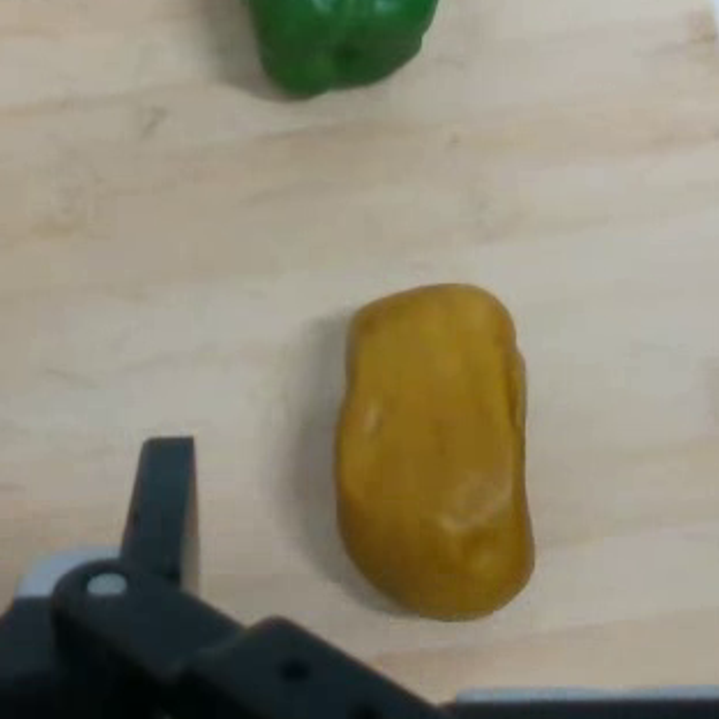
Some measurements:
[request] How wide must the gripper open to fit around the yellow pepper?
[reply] 0.049 m
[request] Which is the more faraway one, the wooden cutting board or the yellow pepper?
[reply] the wooden cutting board
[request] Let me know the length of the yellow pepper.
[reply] 0.089 m
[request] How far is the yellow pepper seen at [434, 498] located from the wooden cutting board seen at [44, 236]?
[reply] 0.158 m
